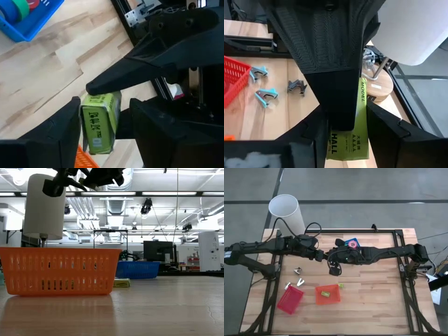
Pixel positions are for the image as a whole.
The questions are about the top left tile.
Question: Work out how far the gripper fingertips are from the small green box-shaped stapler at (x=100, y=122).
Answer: Measured from the fingertips, the small green box-shaped stapler at (x=100, y=122) is 2.8 centimeters away.

